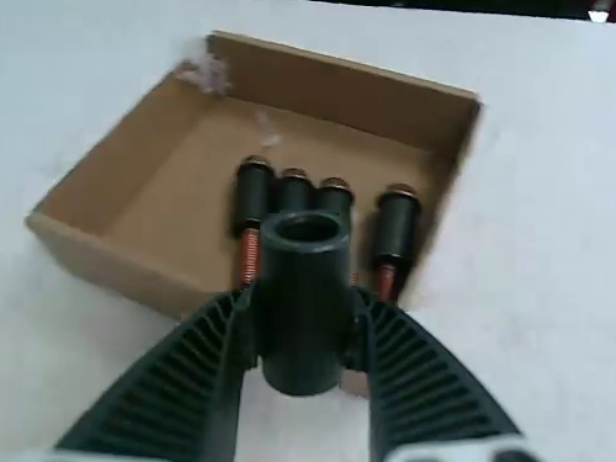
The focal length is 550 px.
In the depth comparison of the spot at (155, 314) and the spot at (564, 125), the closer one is the spot at (155, 314).
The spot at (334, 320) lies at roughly 12 cm from the camera.
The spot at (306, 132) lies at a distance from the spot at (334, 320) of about 19 cm.
